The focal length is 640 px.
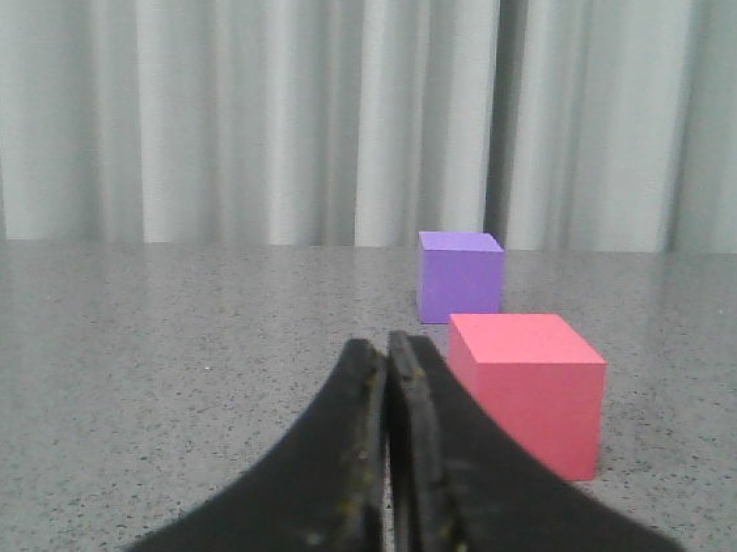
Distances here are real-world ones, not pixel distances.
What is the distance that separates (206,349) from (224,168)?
1.086 feet

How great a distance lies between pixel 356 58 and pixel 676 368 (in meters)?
0.444

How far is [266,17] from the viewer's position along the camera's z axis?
66.0 cm

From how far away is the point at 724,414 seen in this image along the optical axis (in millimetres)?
375

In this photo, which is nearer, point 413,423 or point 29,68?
point 413,423

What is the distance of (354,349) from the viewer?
116mm

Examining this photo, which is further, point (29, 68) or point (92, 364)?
point (29, 68)

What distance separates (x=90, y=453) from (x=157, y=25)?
1.555 ft

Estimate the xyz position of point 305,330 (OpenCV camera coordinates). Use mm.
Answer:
(-46, 40, 479)

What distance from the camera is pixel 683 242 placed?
0.775 meters

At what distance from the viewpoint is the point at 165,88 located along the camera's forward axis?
667mm

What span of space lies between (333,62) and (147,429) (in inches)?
18.67

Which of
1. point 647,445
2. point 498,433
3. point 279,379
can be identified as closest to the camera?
point 498,433

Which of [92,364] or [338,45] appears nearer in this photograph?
[92,364]

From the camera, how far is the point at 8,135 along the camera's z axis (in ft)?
2.175

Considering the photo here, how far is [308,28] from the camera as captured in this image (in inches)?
26.12

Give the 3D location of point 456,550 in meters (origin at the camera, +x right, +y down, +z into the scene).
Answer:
(0.009, 0.026, 0.064)

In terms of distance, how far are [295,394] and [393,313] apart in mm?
155

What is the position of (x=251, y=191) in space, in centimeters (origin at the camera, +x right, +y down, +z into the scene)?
(-13.1, -9.5, 72.3)

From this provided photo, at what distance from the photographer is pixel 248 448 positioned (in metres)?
0.330

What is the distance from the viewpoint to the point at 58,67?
2.195ft

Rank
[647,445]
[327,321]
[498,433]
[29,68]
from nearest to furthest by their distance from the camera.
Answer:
[498,433] → [647,445] → [327,321] → [29,68]

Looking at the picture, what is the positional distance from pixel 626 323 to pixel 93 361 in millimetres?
391
